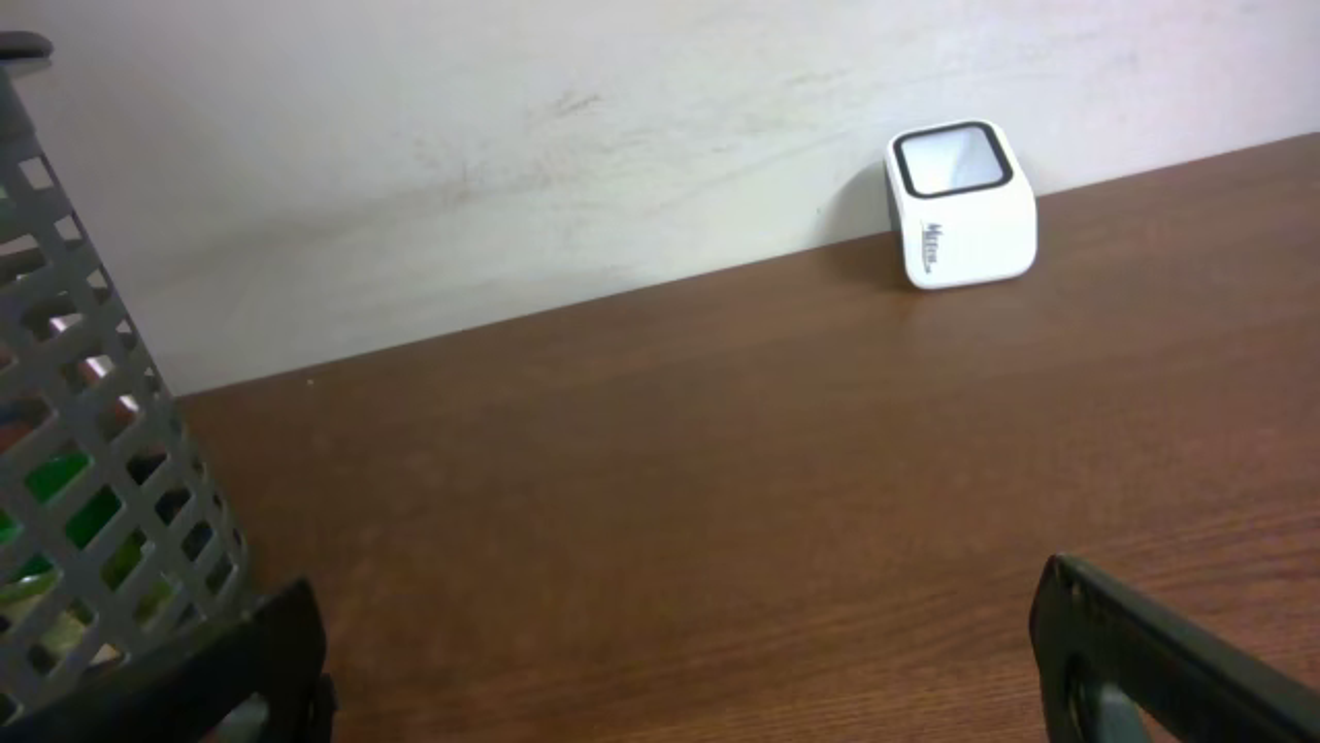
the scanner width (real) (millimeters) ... 93
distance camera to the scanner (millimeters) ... 468
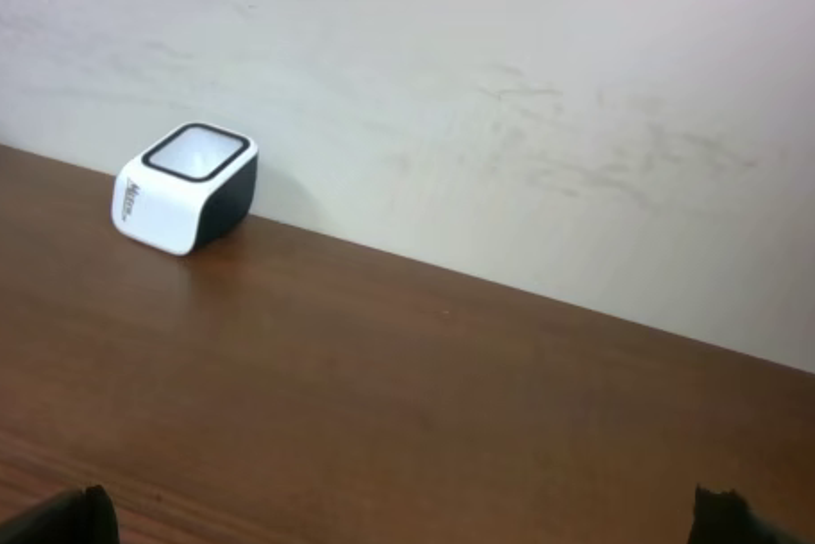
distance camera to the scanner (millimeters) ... 501
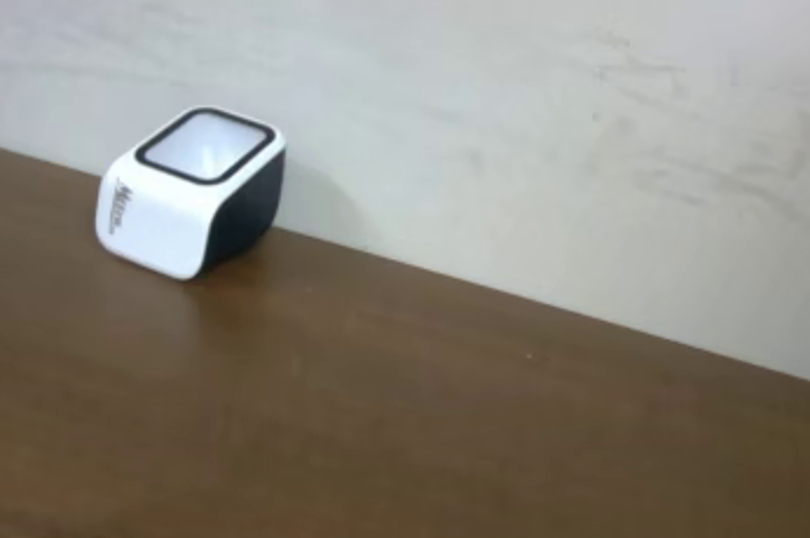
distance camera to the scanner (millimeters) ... 505
